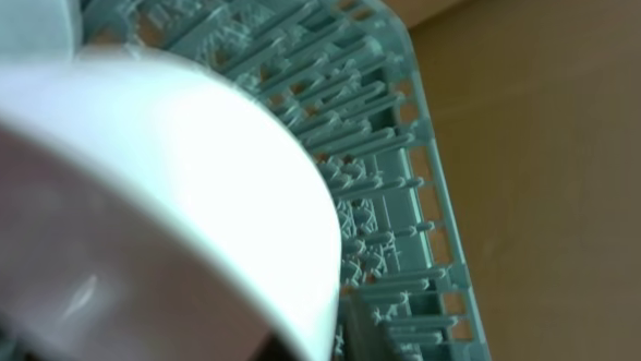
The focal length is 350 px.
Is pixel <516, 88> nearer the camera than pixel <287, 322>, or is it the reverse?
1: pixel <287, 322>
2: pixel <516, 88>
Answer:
1: pixel <287, 322>
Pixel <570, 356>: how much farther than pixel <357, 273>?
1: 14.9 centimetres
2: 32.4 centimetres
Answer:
1: 14.9 centimetres
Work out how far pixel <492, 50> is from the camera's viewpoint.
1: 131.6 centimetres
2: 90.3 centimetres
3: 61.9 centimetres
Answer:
3: 61.9 centimetres
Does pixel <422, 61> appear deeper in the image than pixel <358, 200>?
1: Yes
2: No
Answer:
1: Yes
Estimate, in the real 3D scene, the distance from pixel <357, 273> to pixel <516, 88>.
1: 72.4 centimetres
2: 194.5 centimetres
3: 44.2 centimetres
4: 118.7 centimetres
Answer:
3: 44.2 centimetres
